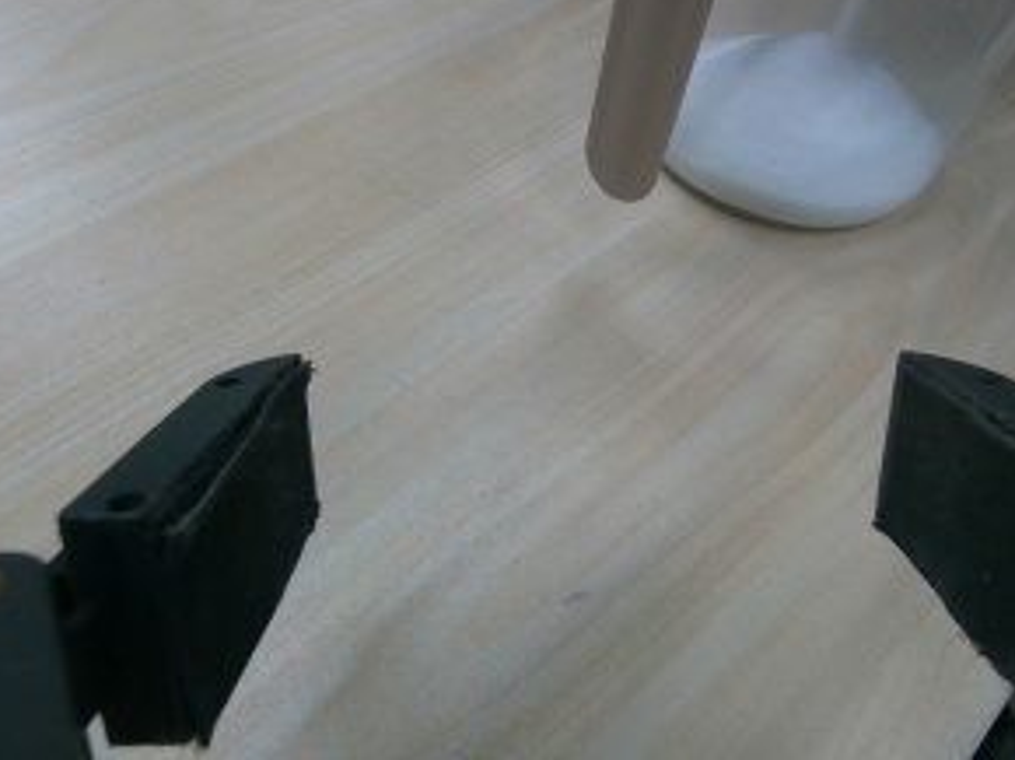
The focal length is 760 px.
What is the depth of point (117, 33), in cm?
21.2
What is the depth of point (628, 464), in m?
0.145
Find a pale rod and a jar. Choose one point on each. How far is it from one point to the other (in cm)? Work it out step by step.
Pale rod: at (645, 40), depth: about 12.9 cm
Jar: at (922, 40), depth: about 14.4 cm
Offset across the image: about 5.5 cm
Depth offset = 14.4 - 12.9 = 1.5 cm
Total distance = sqrt(offset across the image^2 + depth offset^2) = sqrt(5.5^2 + 1.5^2) = 5.7 cm
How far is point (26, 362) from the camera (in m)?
0.148
